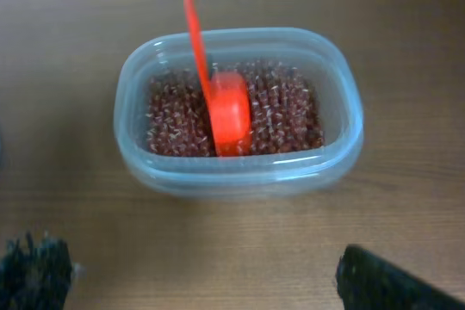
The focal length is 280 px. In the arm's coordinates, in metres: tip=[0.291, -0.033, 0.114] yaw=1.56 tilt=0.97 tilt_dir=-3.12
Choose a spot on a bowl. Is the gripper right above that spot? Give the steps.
Bowl: at (288, 173)
Going straight down, the gripper lands at: (217, 291)
Error right in the image ≈ 0.045 m
Error up in the image ≈ 0.057 m
Image right, in the arm's axes = (cos(yaw), sin(yaw)) = (cos(1.56), sin(1.56)) = (0.011, 1.000)
Image up, in the arm's axes = (-sin(yaw), cos(yaw)) = (-1.000, 0.011)
Move = error right · image right + error up · image up = 0.045 · (0.011, 1.000) + 0.057 · (-1.000, 0.011) = (-0.057, 0.046) m
Goal = tip + move = (0.291, -0.033) + (-0.057, 0.046) = (0.234, 0.013) m
Length of the move = √((-0.057)² + 0.046²) = 0.073 m
Lined up (within 0.02 m)? 0.073 ≥ 0.02, so no
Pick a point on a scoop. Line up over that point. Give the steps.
Scoop: at (225, 90)
Going straight down, the gripper lands at: (217, 291)
Error right in the image ≈ 0.009 m
Error up in the image ≈ 0.121 m
Image right, in the arm's axes = (cos(yaw), sin(yaw)) = (cos(1.56), sin(1.56)) = (0.011, 1.000)
Image up, in the arm's axes = (-sin(yaw), cos(yaw)) = (-1.000, 0.011)
Move = error right · image right + error up · image up = 0.009 · (0.011, 1.000) + 0.121 · (-1.000, 0.011) = (-0.121, 0.010) m
Goal = tip + move = (0.291, -0.033) + (-0.121, 0.010) = (0.170, -0.023) m
Length of the move = √((-0.121)² + 0.010²) = 0.121 m
Already lined up (within 0.02 m)? 0.121 ≥ 0.02, so no
